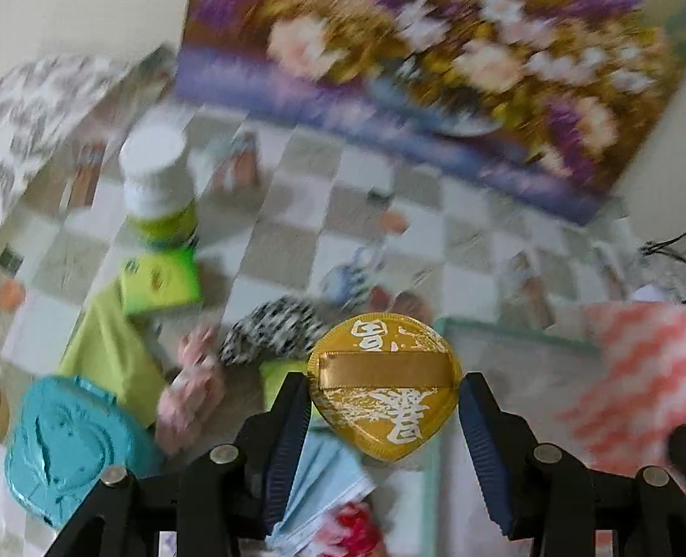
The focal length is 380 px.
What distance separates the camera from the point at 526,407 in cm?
30.6

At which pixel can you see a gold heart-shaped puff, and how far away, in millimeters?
[384, 386], 120 millimeters

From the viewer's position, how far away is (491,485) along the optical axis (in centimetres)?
8.1

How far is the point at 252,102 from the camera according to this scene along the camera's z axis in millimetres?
412

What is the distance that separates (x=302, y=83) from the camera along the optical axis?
0.393 metres

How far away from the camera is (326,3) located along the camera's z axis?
326mm

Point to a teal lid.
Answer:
[67,448]

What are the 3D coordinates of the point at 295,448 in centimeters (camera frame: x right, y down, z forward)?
(-1.4, 4.6, 9.7)

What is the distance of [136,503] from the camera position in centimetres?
6.8

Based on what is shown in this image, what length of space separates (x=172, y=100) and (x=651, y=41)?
59.5 cm

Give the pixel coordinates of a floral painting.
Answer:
(434, 20)

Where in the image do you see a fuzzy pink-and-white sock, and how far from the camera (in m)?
(663, 380), 0.110 m

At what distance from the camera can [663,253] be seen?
0.533 m

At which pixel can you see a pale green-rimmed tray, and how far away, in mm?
(508, 337), 324 mm

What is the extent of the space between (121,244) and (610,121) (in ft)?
1.836

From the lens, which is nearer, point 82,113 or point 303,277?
point 303,277

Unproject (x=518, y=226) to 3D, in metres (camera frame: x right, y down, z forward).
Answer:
(0.215, -0.065, 0.432)

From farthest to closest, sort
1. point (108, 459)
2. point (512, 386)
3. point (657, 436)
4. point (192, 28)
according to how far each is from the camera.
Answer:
point (192, 28) > point (512, 386) > point (108, 459) > point (657, 436)

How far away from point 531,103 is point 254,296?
1.210ft

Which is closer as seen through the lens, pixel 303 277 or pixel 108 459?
pixel 108 459

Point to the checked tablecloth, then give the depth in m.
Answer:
(322, 206), 0.373 m

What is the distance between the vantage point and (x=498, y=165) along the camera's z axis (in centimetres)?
43.6

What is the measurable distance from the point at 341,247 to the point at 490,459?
279 millimetres
